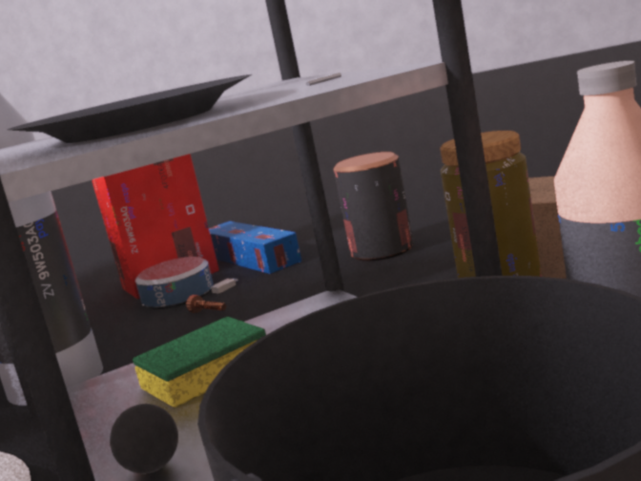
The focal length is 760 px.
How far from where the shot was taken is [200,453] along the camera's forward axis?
487 millimetres

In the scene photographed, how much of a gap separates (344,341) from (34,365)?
0.530 feet

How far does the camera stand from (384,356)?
1.376 ft

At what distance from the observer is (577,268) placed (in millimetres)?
455

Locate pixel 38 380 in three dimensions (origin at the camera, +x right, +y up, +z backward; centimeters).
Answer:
(-14.5, -7.2, -38.4)

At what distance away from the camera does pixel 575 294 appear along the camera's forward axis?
372mm

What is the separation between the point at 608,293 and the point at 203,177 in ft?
4.760

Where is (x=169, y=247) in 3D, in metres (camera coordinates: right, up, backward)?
(-0.182, -0.009, -0.910)

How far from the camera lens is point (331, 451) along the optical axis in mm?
414

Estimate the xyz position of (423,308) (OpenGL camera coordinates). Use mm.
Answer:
(56, -37, -414)

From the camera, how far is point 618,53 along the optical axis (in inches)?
96.16

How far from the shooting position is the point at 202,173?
180.1 cm

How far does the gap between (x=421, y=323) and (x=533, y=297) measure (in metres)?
0.062

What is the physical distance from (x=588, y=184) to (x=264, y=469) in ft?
0.771

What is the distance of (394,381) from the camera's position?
1.388 ft

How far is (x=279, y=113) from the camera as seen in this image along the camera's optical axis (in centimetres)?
43.5

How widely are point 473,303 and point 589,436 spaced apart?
0.287 ft

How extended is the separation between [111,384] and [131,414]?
0.569ft
